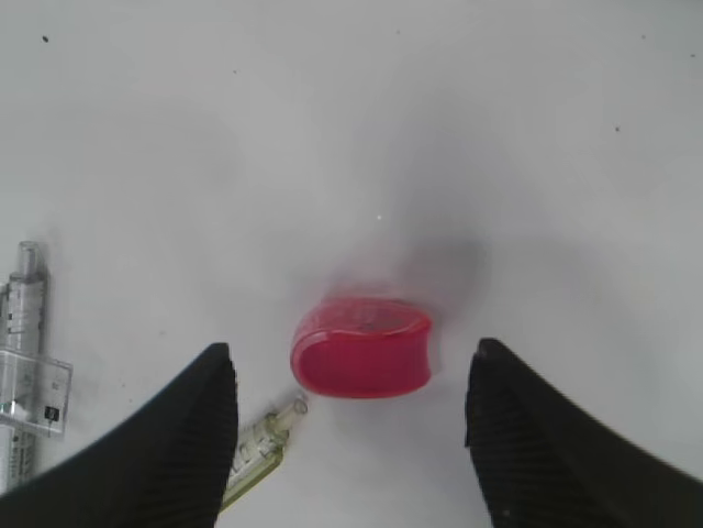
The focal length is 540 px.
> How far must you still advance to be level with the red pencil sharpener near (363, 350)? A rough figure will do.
About 2 cm, forward only.
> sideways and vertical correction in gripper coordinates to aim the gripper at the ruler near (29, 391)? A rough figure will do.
The gripper should go 11 cm left and 5 cm down.
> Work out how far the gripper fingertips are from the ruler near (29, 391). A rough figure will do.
About 13 cm.
